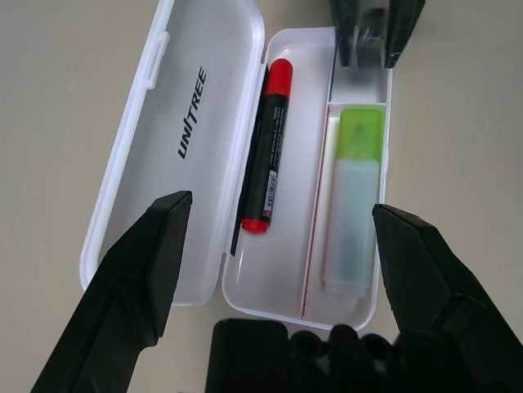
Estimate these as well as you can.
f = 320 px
From the image, the width of the highlighter is estimated at 2.7 centimeters.
The actual length of the highlighter is close to 11.9 centimeters.
The camera is separated from the highlighter by 19.3 centimeters.
Comparing the lid with the case, the nearer to the camera is the lid.
The segment joining the highlighter and the marker has a length of 6.2 centimeters.
